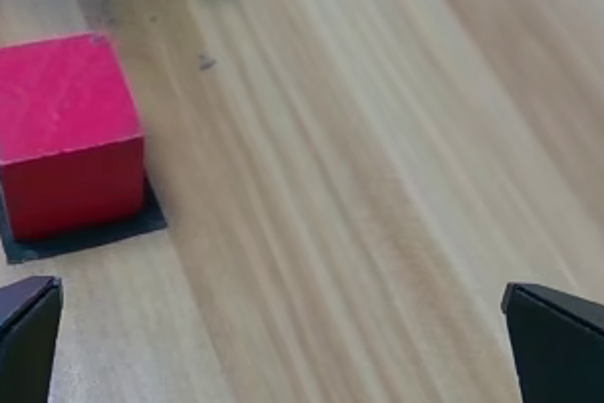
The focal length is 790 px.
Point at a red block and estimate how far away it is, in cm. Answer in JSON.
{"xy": [64, 132], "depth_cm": 20.8}
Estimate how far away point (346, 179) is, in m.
0.259
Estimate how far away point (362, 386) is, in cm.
22.5
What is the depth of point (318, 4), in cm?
29.6
